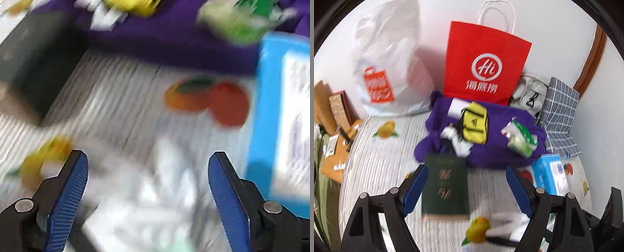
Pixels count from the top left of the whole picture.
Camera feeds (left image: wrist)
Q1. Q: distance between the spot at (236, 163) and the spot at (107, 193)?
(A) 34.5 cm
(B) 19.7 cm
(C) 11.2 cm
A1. (C) 11.2 cm

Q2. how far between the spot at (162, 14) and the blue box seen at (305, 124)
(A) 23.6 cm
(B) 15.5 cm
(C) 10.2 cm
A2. (A) 23.6 cm

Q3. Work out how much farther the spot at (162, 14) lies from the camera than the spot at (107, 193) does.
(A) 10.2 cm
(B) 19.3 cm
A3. (A) 10.2 cm

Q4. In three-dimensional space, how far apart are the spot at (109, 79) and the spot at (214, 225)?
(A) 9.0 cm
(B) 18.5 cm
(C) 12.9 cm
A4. (B) 18.5 cm

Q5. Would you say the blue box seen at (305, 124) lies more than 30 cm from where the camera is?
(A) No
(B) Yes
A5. (A) No

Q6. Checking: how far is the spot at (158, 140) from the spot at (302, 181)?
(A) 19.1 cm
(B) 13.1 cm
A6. (B) 13.1 cm

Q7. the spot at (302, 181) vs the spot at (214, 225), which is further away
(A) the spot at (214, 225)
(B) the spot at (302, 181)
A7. (A) the spot at (214, 225)

